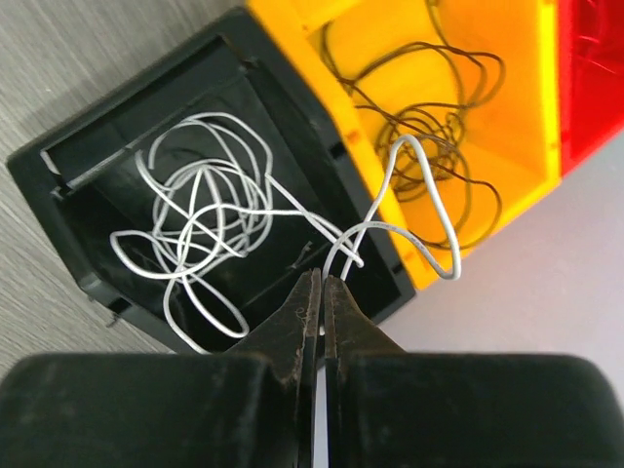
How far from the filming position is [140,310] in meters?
0.183

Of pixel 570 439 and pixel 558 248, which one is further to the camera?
pixel 558 248

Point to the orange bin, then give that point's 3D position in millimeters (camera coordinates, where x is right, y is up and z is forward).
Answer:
(519, 58), at (112, 94, 221)

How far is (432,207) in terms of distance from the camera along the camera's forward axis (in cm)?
27.6

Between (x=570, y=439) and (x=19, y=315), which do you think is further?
(x=19, y=315)

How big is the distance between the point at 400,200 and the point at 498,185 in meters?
0.065

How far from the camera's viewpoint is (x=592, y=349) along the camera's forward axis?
25.9 cm

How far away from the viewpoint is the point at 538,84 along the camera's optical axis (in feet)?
0.723

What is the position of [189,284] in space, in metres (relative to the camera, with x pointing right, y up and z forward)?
(-0.073, -0.030, 0.257)

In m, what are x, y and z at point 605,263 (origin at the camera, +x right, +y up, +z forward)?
(0.215, -0.022, 0.297)

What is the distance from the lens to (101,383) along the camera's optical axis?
0.034 m

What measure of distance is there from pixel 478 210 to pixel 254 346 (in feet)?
0.735

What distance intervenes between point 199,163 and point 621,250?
0.303 m

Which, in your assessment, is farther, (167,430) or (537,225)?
(537,225)

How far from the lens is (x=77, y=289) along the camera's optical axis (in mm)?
249

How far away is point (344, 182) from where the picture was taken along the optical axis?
194 millimetres

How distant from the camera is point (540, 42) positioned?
20.3 centimetres

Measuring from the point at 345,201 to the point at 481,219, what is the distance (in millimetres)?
105

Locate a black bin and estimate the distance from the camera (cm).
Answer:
(51, 209), 17.1 cm
